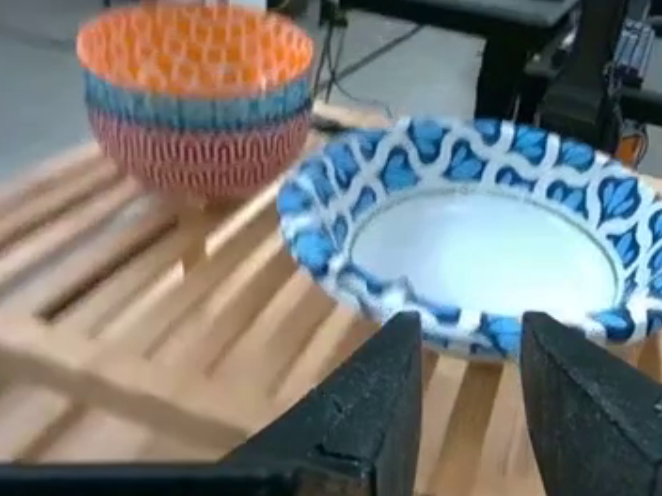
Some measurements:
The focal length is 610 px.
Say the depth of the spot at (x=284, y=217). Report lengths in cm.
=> around 25 centimetres
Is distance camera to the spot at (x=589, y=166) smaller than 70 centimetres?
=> yes
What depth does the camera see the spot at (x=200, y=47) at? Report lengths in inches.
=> around 15 inches
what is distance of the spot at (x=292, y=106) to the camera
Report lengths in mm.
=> around 313 millimetres
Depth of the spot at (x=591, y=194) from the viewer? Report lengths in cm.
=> around 30 centimetres
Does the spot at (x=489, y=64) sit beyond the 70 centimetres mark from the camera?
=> yes
